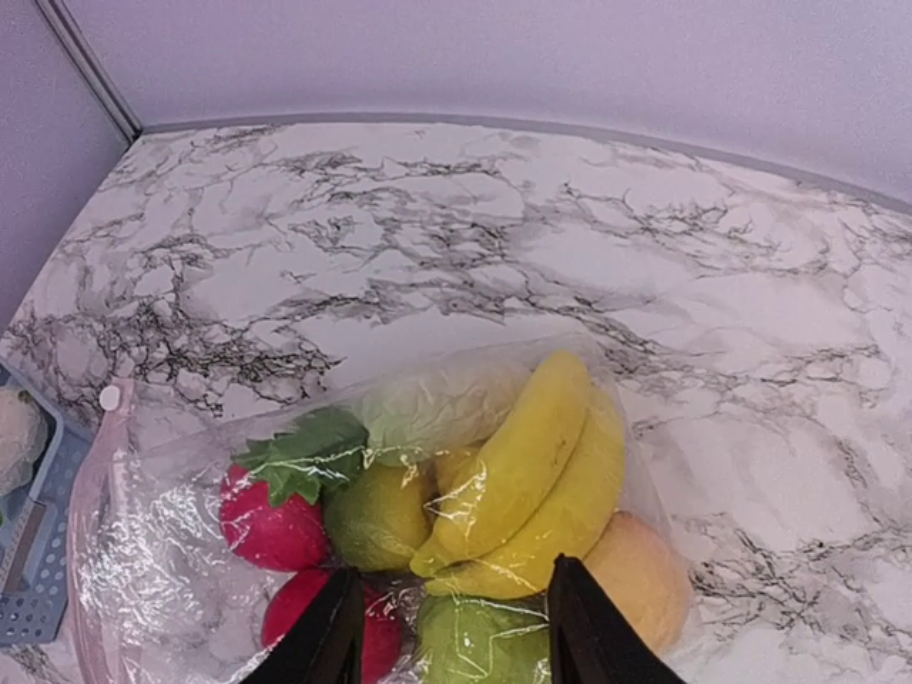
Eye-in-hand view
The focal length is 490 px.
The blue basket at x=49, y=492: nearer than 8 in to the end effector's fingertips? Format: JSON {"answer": false}
